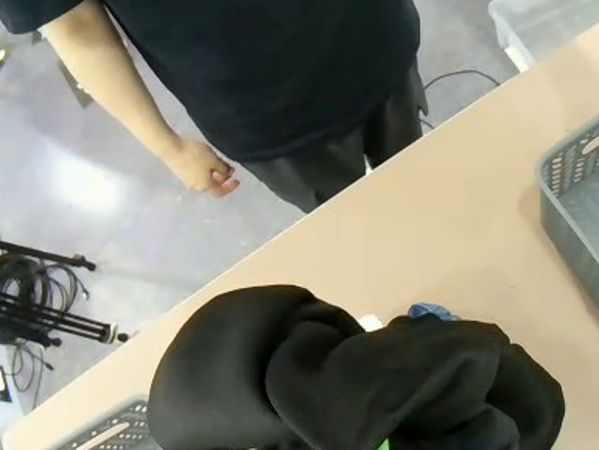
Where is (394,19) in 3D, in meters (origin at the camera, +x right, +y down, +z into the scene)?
(0.115, -0.259, 0.669)

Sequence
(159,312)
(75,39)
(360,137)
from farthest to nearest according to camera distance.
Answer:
(159,312)
(360,137)
(75,39)

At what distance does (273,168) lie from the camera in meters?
0.826

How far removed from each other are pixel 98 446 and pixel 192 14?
1.604ft

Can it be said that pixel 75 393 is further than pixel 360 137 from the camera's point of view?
No

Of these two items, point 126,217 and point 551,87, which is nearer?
point 551,87

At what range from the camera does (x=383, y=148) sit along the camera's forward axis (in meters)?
0.909

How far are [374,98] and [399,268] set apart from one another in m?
0.258

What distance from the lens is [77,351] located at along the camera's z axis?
1.814 meters

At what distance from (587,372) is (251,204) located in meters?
1.309

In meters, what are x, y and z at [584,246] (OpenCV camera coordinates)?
(0.246, 0.016, 0.444)

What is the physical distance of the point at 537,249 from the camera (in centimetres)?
57.0

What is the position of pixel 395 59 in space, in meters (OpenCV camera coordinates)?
(0.126, -0.222, 0.724)

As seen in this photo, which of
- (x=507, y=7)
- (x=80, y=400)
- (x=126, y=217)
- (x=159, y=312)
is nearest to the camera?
(x=80, y=400)

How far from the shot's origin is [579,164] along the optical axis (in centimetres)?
52.4

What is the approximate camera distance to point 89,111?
2.120 m

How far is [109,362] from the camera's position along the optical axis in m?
0.707

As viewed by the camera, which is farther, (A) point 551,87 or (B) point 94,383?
(B) point 94,383

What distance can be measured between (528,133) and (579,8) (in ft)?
4.017

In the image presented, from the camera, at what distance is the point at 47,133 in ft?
7.139

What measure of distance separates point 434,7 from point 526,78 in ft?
4.102

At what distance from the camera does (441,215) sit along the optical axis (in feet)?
2.028

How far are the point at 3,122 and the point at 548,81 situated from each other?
239.4 centimetres
